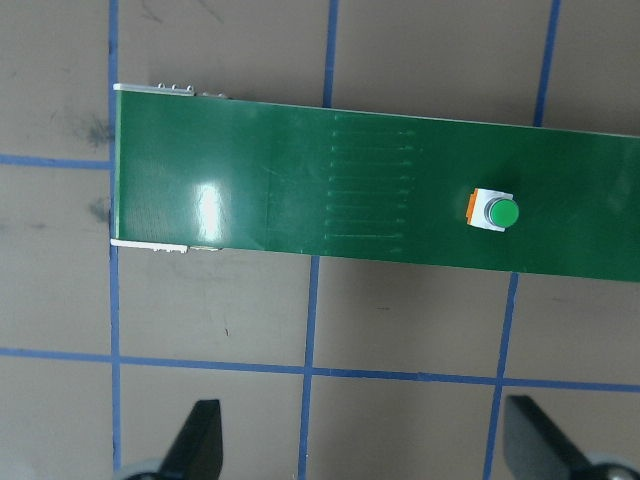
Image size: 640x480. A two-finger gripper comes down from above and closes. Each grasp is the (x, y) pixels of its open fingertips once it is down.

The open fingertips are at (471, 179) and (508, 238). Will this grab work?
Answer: Yes

